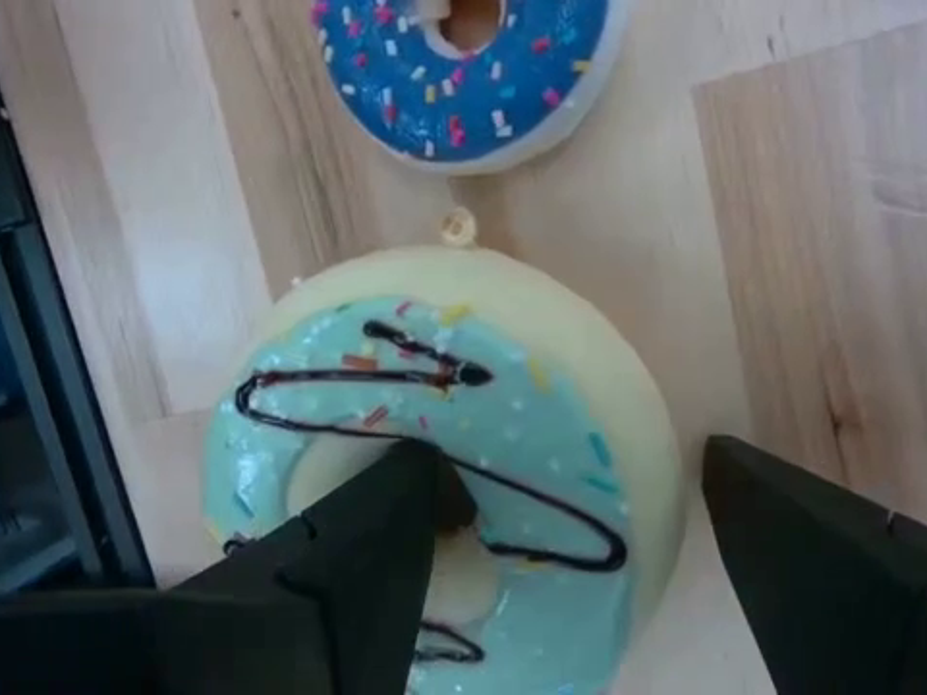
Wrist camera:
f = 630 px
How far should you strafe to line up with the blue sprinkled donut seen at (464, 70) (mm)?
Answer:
Left by 18 mm.
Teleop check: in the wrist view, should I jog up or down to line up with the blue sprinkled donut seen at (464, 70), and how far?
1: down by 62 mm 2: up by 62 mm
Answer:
2: up by 62 mm
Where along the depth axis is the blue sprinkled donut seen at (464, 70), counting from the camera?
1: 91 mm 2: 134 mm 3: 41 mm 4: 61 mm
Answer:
1: 91 mm
